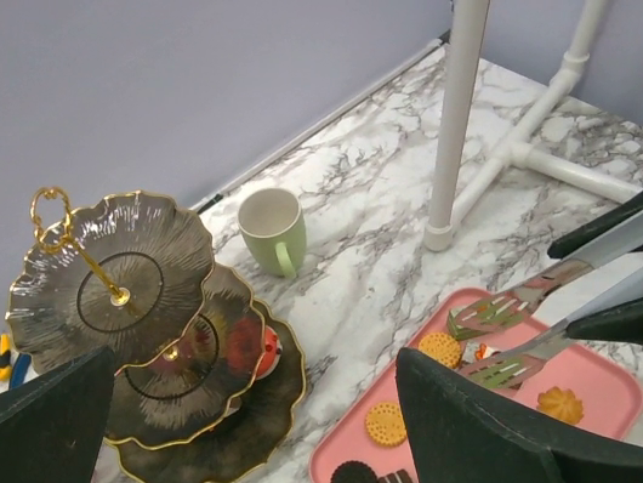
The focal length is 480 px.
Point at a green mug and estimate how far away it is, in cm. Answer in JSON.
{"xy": [269, 217], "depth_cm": 62.4}
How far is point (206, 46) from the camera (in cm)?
61.9
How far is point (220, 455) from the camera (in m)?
0.52
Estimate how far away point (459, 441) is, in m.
0.10
